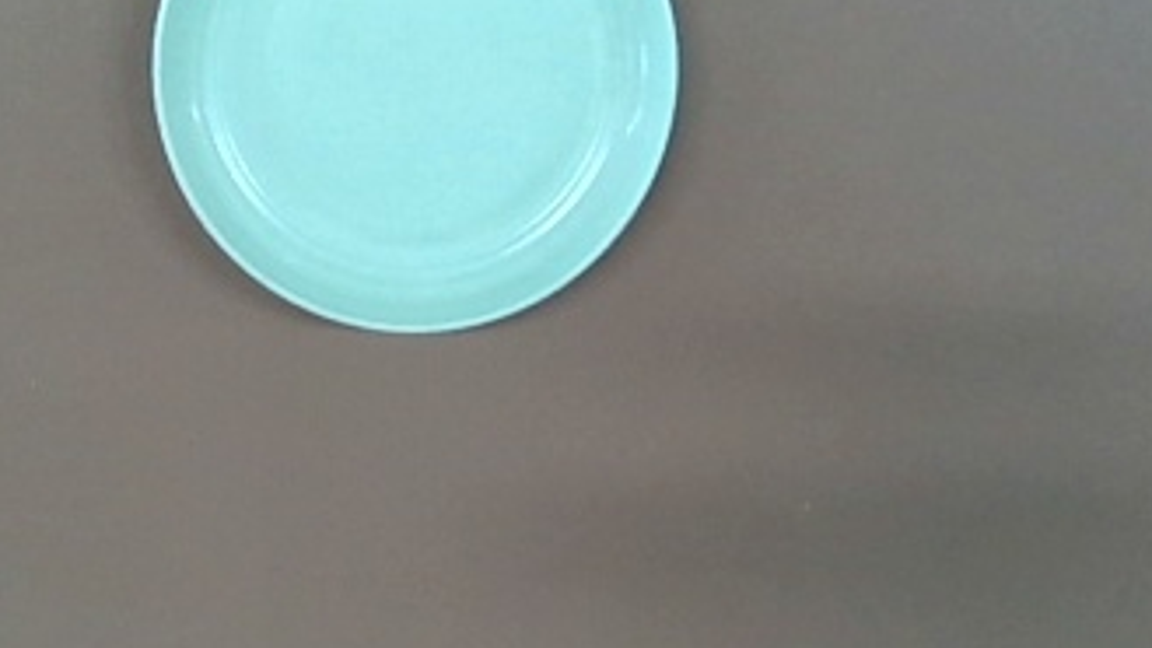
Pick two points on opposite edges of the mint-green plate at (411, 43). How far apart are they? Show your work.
Actual size ≈ 19.8 cm
Edges: (155, 68), (677, 68)
Apparent size = 677 - 155 = 522 px
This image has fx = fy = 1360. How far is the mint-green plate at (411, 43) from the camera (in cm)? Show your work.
Distance = focal length × actual size / apparent size = 1360 × 19.8 / 522 = 51.6 cm
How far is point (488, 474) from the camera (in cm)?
57.4
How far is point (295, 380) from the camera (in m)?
0.565
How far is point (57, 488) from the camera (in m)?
0.576
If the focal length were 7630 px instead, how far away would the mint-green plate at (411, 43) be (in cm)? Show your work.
Distance = focal length × actual size / apparent size = 7630 × 19.8 / 522 = 289.4 cm
